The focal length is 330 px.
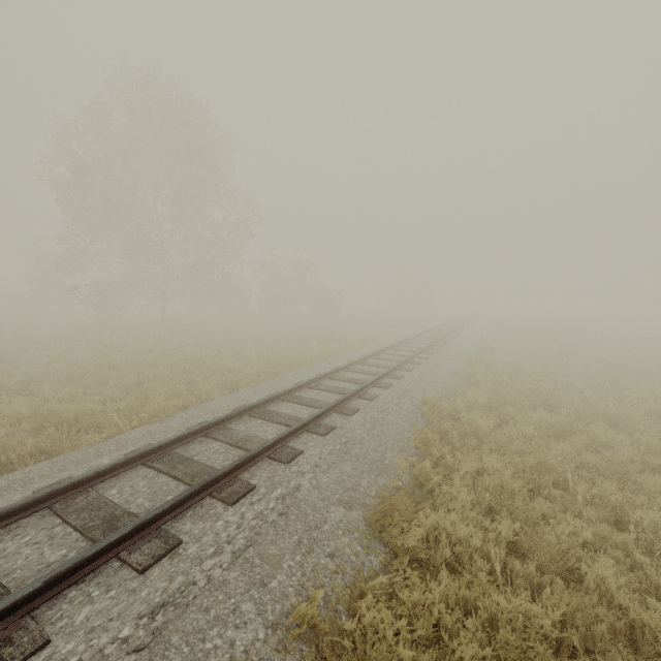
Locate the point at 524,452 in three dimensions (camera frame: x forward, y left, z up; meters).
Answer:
(6.63, -3.89, -2.46)

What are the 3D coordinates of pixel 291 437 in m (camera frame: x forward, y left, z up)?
(6.29, 0.74, -2.03)

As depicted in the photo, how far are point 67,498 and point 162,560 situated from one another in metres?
1.93

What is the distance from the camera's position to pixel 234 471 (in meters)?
5.05

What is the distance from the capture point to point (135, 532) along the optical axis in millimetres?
3740

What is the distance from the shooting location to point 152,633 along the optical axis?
2908 millimetres

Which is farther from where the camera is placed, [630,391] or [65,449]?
[630,391]

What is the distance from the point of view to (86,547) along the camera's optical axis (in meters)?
3.66

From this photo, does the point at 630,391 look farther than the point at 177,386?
Yes

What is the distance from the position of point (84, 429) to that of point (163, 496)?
467 centimetres

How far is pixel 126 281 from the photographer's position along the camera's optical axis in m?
25.7

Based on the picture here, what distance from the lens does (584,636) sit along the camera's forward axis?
10.9ft

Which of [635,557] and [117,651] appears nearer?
[117,651]

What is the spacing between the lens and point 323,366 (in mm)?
13062

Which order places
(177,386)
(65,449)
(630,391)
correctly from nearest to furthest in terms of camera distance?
1. (65,449)
2. (177,386)
3. (630,391)

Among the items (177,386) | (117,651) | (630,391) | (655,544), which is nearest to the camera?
(117,651)

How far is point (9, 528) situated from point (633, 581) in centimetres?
752

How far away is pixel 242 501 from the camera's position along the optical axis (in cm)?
451

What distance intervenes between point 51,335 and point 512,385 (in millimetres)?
23138

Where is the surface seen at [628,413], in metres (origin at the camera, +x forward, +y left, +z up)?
(8.50, -7.66, -2.14)

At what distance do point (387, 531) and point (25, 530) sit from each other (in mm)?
4399

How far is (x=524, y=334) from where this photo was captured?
25.5m

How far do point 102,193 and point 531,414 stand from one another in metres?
28.7
